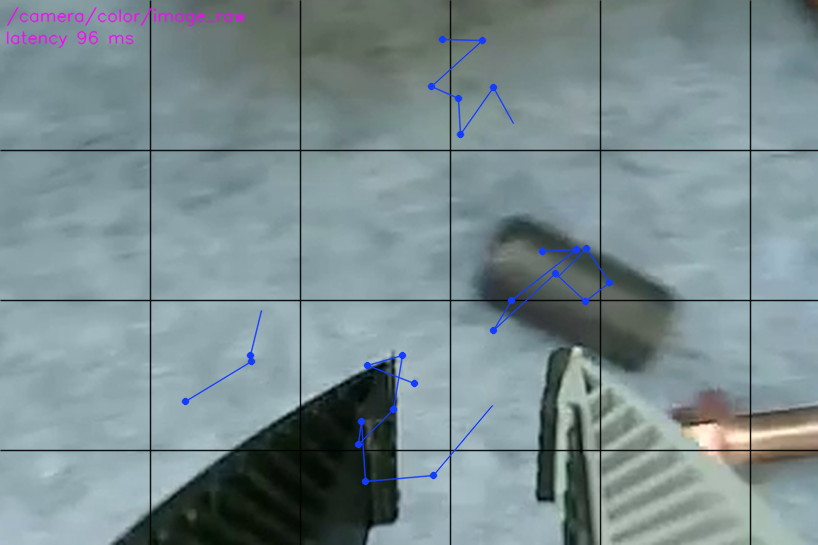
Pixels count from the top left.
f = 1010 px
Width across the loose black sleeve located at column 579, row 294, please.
16 millimeters
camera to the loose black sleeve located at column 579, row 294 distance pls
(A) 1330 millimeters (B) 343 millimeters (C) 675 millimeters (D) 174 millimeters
(D) 174 millimeters
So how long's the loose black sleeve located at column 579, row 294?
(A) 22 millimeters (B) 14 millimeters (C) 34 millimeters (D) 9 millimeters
(C) 34 millimeters
